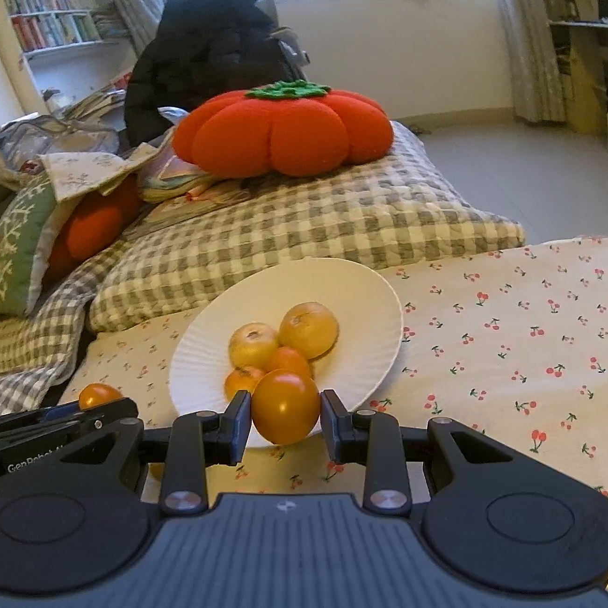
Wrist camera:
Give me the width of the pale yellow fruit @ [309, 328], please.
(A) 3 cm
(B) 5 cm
B
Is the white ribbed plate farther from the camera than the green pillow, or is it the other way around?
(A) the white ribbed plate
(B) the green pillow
B
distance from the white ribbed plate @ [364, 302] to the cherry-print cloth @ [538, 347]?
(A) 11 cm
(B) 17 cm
B
